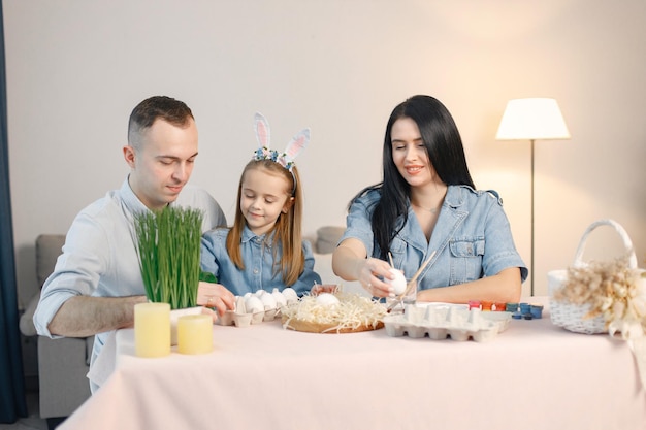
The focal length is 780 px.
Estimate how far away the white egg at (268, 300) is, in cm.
191.9
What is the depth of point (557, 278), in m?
1.69
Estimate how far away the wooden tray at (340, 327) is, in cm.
176.2
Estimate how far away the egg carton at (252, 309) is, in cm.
188.8
